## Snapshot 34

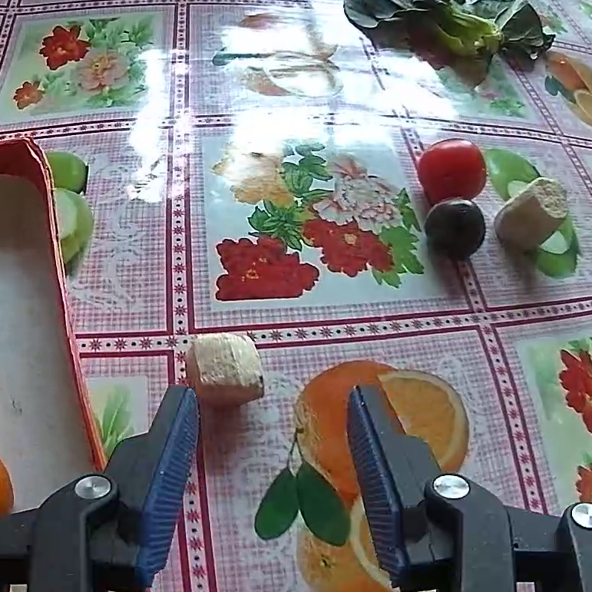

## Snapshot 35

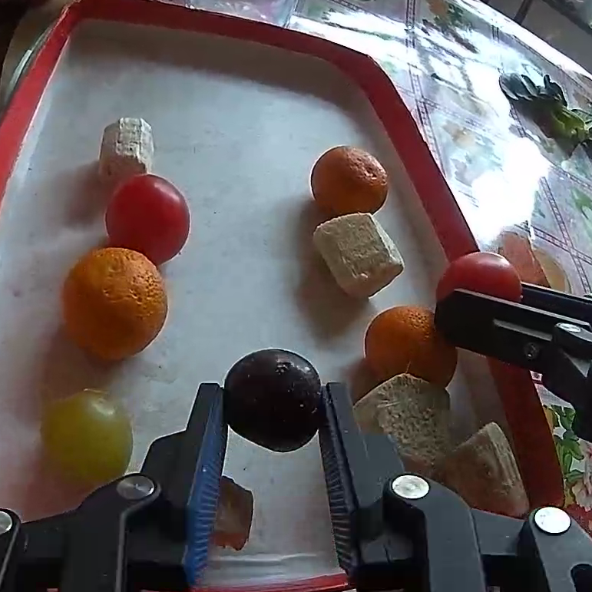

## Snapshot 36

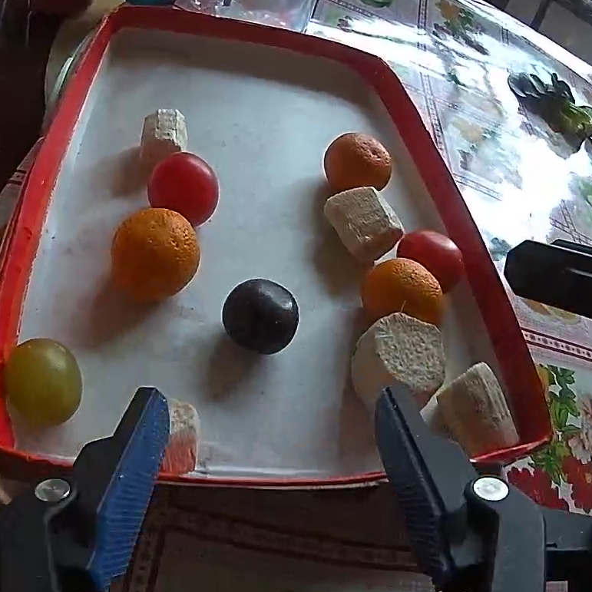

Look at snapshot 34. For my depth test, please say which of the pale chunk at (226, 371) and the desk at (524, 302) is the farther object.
the desk
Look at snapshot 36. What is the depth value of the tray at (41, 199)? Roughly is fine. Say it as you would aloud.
one hundred seventy-four millimetres
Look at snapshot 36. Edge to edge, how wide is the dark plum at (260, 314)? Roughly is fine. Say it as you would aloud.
twenty-eight millimetres
